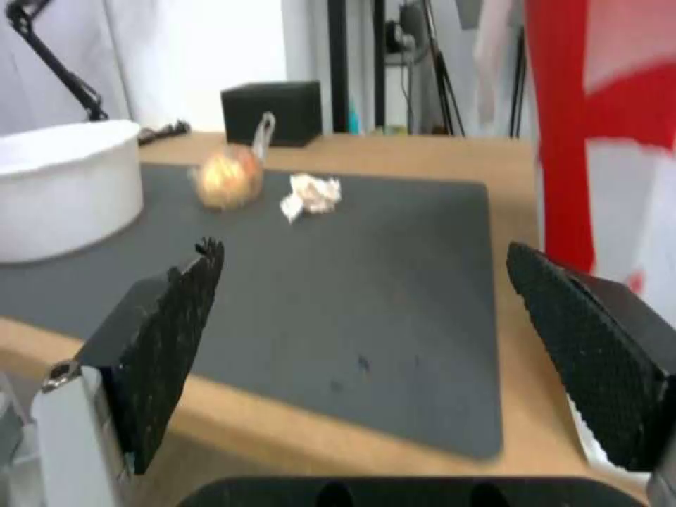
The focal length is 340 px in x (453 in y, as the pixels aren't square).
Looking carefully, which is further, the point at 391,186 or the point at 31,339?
the point at 391,186

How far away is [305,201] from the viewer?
1.593 feet

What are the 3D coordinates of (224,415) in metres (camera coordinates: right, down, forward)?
(-0.084, 0.088, 0.249)

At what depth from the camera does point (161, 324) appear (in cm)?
8.7

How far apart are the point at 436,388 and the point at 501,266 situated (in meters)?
0.163

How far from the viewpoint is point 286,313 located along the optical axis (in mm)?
325

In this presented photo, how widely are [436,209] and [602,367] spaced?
16.05 inches

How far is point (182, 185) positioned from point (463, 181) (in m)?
0.478

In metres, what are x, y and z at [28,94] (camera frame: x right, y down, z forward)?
(-0.885, -0.343, 0.968)

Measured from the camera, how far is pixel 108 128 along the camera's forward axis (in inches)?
21.23

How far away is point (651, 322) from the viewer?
0.260 feet

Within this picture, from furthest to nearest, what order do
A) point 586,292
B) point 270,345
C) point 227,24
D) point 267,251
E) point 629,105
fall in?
1. point 227,24
2. point 267,251
3. point 270,345
4. point 629,105
5. point 586,292

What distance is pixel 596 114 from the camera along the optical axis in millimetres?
175

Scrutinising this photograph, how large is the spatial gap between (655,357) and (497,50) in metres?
0.218

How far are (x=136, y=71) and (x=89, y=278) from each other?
0.780 m

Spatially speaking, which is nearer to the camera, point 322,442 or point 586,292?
point 586,292

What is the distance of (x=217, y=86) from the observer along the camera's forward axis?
0.915 m

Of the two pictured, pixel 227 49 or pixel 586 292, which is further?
pixel 227 49

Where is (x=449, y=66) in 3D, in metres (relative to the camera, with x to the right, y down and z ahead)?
(0.865, -1.107, 2.668)

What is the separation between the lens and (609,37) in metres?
0.165

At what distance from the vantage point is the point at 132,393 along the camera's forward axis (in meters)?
0.074

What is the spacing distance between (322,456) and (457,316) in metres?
0.158

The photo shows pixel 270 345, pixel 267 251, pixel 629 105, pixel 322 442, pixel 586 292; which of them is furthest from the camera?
pixel 267 251
